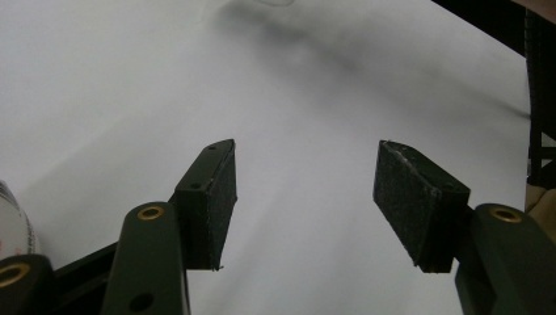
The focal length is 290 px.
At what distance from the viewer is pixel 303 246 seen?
19.2 centimetres

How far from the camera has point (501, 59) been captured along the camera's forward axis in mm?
380

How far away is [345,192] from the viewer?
0.221 m

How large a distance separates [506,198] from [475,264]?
0.262 meters

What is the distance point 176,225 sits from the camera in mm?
64

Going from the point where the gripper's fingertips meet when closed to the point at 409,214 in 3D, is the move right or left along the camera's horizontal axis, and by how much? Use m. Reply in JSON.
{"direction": "right", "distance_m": 0.028}

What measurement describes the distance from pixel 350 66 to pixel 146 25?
0.197 metres

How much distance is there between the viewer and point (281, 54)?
0.275 meters

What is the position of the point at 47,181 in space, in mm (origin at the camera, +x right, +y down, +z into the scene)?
(-139, 15, 170)

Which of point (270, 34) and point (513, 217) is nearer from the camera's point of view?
point (513, 217)

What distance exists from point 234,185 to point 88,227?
11.7 cm

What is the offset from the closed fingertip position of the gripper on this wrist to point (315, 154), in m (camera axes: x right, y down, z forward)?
(0.020, -0.005, 0.119)

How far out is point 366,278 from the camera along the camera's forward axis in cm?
19.3

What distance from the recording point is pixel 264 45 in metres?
0.275

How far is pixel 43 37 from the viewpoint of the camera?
0.709 feet

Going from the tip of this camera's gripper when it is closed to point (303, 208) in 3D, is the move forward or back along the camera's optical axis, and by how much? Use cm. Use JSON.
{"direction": "forward", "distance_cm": 9.4}

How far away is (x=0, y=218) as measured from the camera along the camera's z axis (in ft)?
0.366

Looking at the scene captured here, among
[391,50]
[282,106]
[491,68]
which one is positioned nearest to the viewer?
[282,106]

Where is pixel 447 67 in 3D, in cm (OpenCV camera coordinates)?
(20.3, -10.7, 33.7)

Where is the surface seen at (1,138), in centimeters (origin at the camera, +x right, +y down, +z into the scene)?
(-17.1, -1.2, 17.5)

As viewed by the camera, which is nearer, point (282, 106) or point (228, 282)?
point (228, 282)

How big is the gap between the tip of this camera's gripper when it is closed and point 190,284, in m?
0.107

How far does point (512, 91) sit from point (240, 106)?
1.132ft

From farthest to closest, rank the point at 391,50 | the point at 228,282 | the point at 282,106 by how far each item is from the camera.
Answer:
the point at 391,50, the point at 282,106, the point at 228,282

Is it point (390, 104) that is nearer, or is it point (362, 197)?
point (362, 197)

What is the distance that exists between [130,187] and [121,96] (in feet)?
0.240

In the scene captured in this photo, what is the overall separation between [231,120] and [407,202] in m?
0.165
